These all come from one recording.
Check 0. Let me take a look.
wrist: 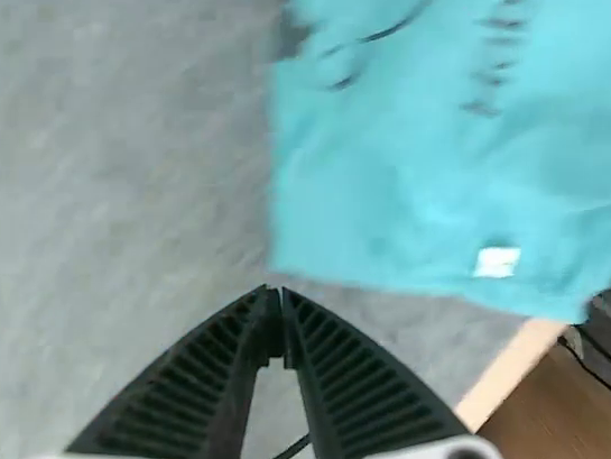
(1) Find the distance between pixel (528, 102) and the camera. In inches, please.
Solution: 8.2 inches.
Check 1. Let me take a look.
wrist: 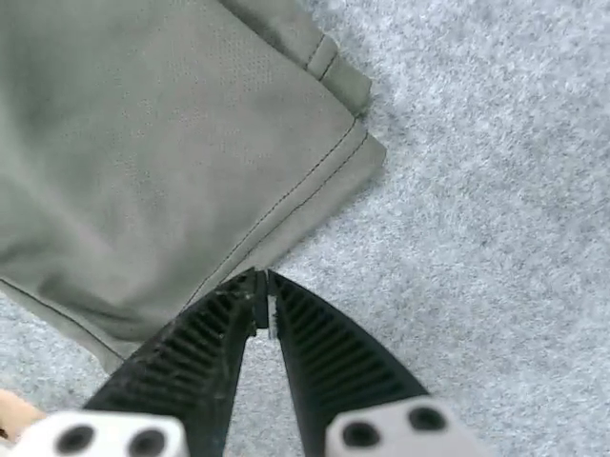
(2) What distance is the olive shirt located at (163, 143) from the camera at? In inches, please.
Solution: 7.1 inches.
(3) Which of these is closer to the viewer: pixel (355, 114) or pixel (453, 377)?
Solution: Pixel (355, 114).
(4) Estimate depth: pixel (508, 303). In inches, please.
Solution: 8.4 inches.
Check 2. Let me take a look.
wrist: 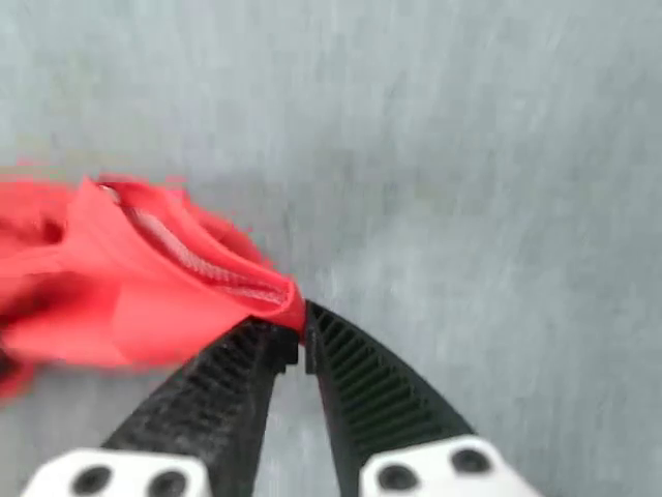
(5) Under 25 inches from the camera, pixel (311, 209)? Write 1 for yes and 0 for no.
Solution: 1
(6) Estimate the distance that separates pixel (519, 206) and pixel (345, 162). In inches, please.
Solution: 4.3 inches.
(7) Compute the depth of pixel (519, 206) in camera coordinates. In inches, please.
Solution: 11.3 inches.
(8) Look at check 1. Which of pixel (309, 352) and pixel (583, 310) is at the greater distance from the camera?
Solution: Pixel (583, 310).
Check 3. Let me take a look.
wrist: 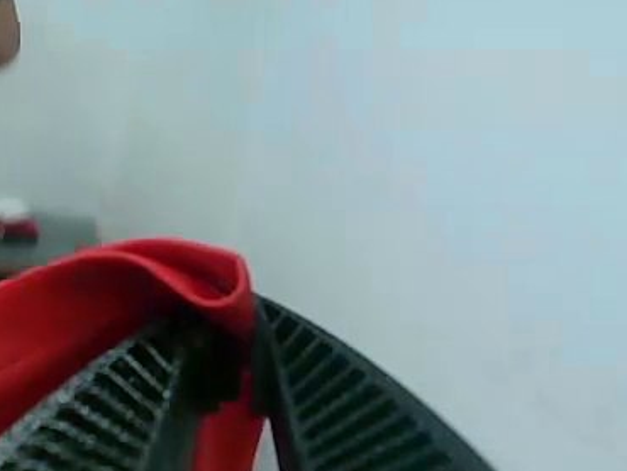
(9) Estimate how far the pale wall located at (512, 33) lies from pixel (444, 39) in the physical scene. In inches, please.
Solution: 3.6 inches.
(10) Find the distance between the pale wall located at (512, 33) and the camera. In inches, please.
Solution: 28.6 inches.
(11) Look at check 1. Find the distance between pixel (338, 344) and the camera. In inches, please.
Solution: 3.9 inches.
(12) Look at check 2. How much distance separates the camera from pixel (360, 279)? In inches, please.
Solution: 11.3 inches.
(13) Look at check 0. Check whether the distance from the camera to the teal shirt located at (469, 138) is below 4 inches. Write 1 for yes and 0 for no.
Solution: 0
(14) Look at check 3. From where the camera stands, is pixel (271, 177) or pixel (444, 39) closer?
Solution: Pixel (444, 39).
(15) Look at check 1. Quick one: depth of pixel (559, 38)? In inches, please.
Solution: 6.4 inches.
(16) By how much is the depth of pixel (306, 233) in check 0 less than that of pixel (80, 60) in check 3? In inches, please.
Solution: 47.3 inches.
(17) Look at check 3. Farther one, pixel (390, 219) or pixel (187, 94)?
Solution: Pixel (187, 94).
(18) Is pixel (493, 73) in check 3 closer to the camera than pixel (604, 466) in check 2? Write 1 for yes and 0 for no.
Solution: 0
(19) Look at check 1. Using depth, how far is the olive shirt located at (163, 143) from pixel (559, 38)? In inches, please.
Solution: 6.3 inches.
